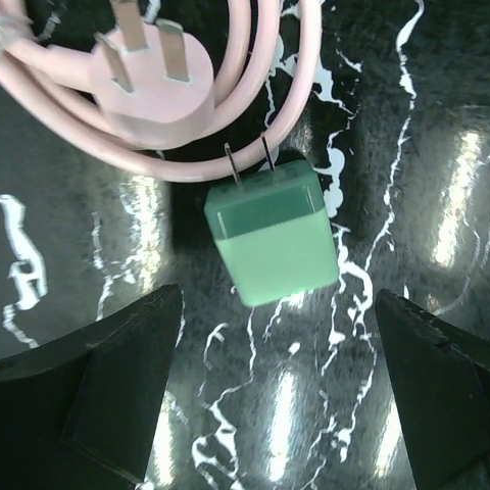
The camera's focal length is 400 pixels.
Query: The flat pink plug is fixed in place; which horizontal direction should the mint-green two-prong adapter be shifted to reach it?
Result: left
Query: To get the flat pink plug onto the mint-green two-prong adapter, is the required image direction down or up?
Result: down
